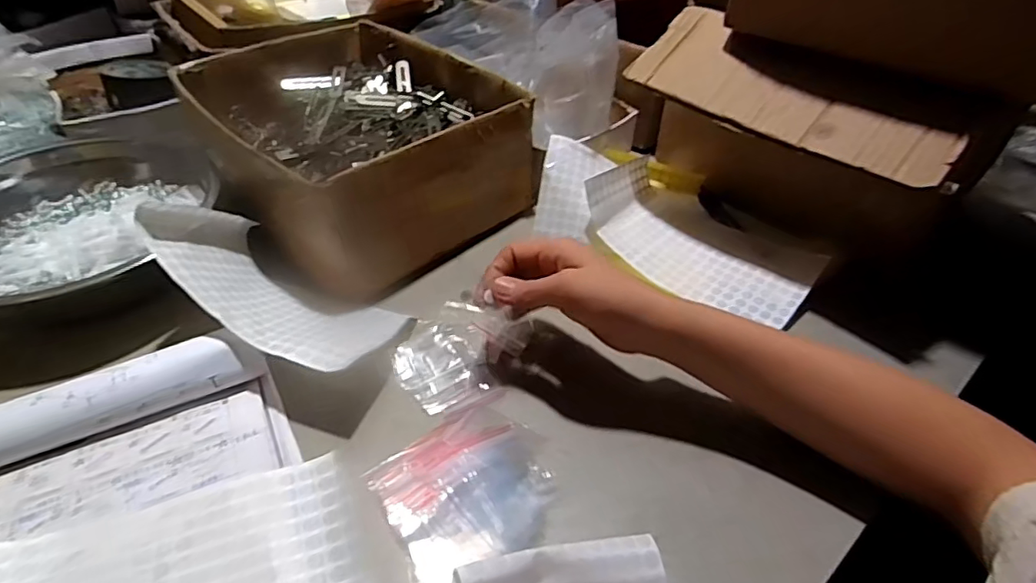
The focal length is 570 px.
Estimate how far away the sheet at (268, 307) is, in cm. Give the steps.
Endpoints: (137, 208), (371, 352)
Physical span ≈ 22.5 cm
Span in pixels = √((371 − 137)² + (352 − 208)²) = 275 px
Distance = focal length × physical span ÷ span in pixels = 570 × 22.5 ÷ 275 = 46.6 cm
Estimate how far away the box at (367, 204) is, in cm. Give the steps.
Endpoints: (179, 97), (533, 99)
Physical span ≈ 38.5 cm
Span in pixels = √((533 − 179)² + (99 − 97)²) = 354 px
Distance = focal length × physical span ÷ span in pixels = 570 × 38.5 ÷ 354 = 62.0 cm
